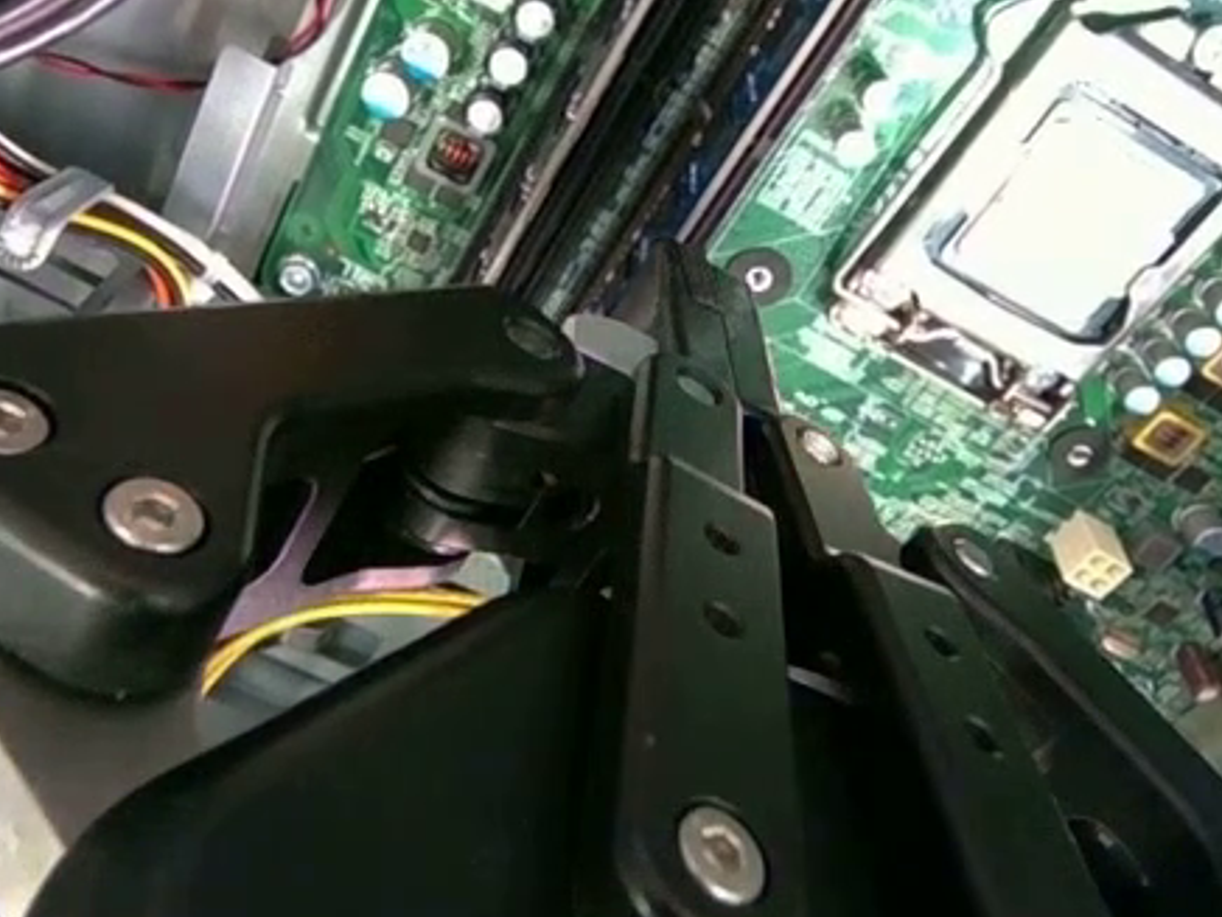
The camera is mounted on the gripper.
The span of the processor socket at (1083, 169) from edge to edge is 7.1 cm.
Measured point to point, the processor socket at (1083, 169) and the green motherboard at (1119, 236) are 1.5 cm apart.
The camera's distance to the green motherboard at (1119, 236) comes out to 18.8 cm.
